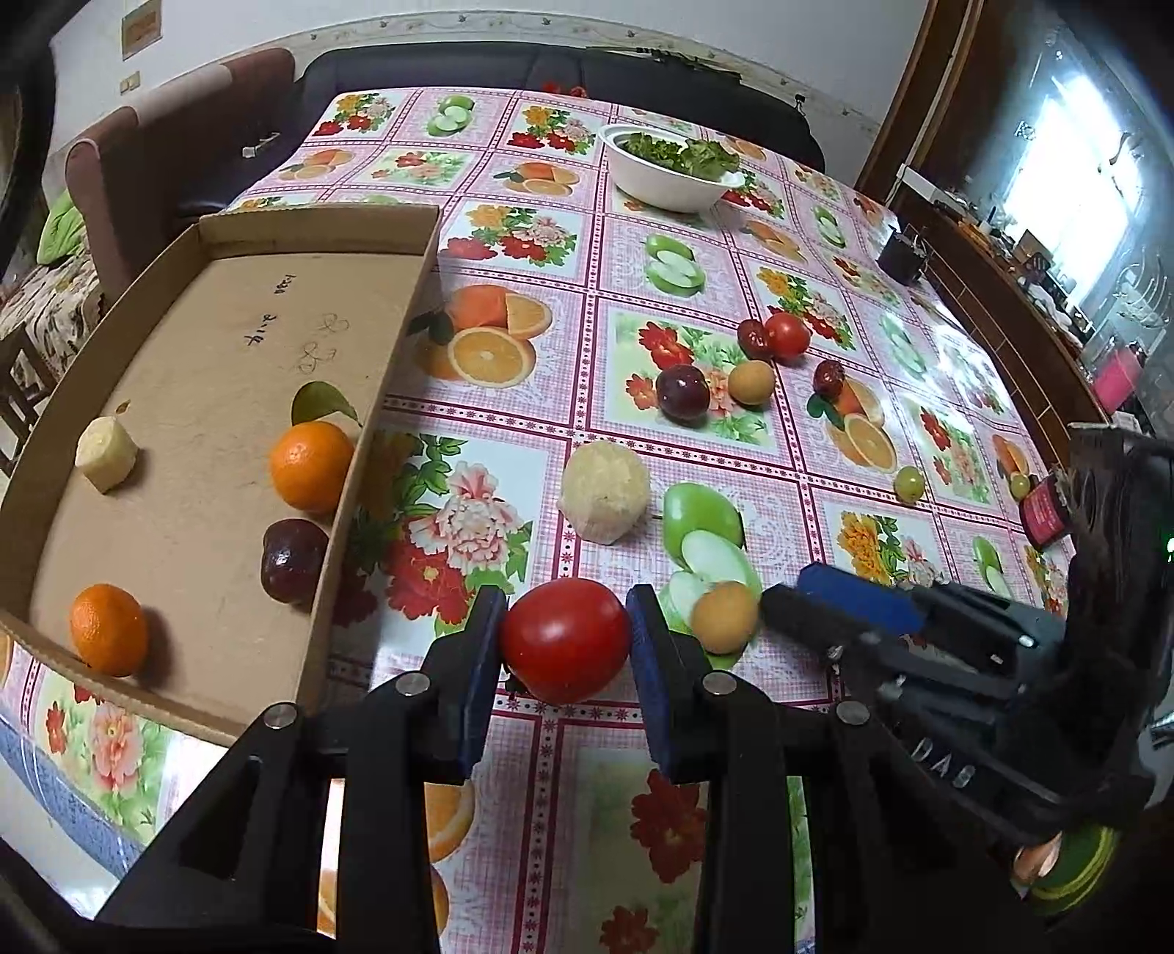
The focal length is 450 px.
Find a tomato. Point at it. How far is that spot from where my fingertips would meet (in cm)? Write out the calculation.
Where the fingertips would meet: pixel (563, 599), depth ≈ 13.1 cm
Tomato: pixel (566, 639), depth ≈ 10.0 cm
Forward = object depth - fingertip depth = 10.0 - 13.1 = -3.1 cm
Right of the fingertips ≈ 0.1 cm
Down from the fingertips ≈ 0.2 cm
Straight-line distance = √(forward² + right² + down²) = √((-3.1)² + 0.1² + 0.2²) = 3.1 cm
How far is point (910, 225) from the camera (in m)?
0.91
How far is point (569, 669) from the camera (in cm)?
10.0
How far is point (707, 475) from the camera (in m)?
0.21
